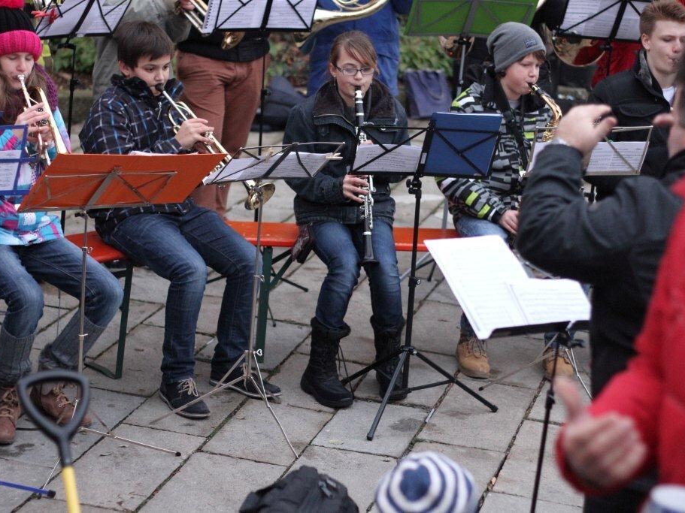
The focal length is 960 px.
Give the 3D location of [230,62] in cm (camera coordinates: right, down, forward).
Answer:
(-61, -105, 522)

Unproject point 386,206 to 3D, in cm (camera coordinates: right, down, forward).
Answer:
(19, -22, 429)

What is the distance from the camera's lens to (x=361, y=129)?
3990 millimetres

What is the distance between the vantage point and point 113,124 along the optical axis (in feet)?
12.7

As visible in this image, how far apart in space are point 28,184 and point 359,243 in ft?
4.62

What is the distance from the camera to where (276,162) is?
345 centimetres

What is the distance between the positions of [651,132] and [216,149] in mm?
1821

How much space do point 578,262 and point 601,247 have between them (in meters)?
0.05

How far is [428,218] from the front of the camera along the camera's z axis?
6.28m

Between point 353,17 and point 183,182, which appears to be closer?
point 183,182

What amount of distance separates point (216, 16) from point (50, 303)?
1.65m

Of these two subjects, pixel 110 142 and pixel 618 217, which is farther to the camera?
pixel 110 142

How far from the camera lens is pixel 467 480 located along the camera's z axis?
181 centimetres

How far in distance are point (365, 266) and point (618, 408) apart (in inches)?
106

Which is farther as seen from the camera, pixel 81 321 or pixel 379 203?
pixel 379 203

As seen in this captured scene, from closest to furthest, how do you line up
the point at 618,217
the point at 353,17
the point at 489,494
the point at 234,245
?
the point at 618,217, the point at 489,494, the point at 234,245, the point at 353,17

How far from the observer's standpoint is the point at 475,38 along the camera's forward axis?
243 inches

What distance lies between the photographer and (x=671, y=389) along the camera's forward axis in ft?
4.47

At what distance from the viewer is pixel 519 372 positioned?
4401mm

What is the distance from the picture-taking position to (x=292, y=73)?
9.08 m

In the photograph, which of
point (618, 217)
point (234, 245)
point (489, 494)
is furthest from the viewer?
point (234, 245)

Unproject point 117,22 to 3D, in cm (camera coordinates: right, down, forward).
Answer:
(-107, -111, 457)

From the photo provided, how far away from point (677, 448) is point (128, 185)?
93.5 inches
